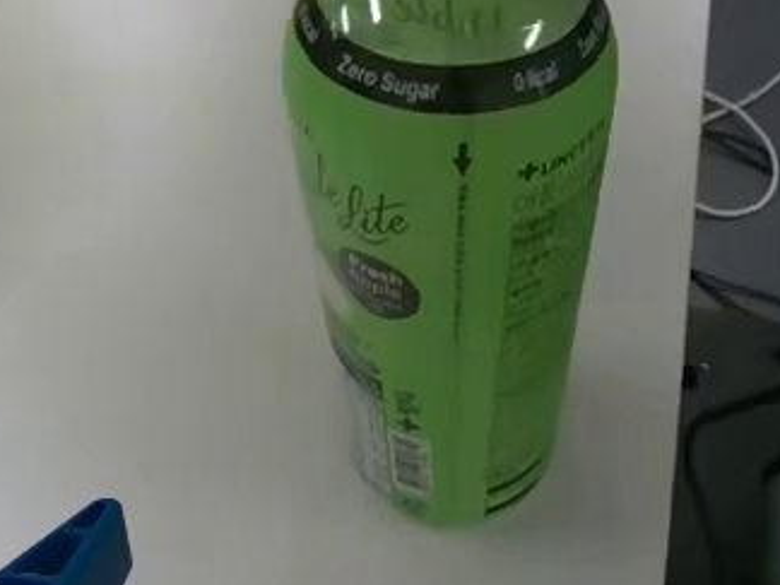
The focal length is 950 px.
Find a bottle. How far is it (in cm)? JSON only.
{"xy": [448, 97], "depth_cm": 15.4}
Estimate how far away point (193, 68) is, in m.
0.408
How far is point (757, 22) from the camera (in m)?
1.633
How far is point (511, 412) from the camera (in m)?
0.232
